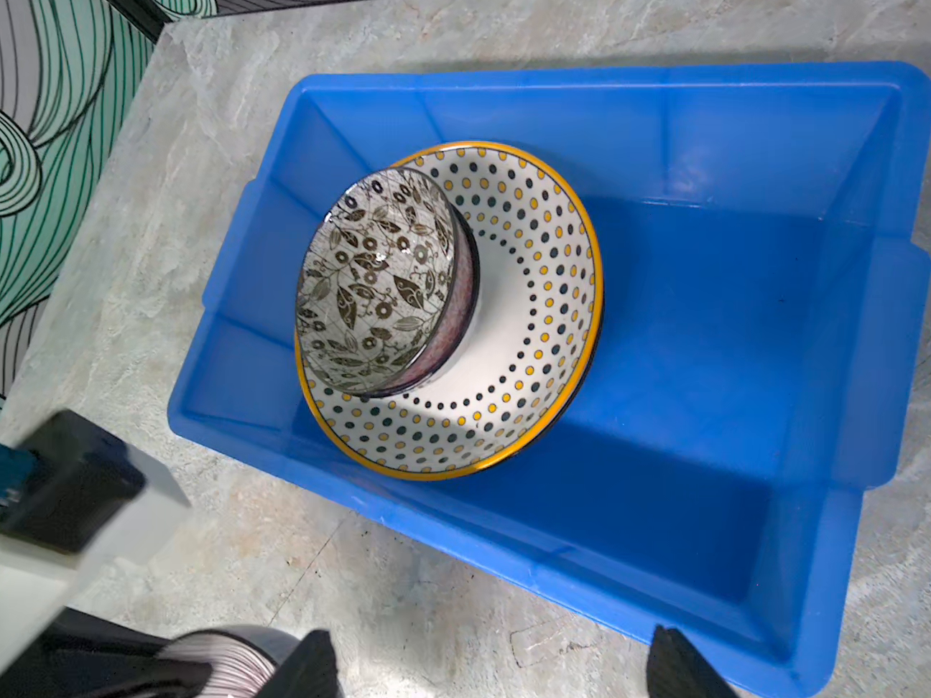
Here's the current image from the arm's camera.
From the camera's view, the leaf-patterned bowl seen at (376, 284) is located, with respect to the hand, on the left.
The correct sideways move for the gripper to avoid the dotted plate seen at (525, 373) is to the left.
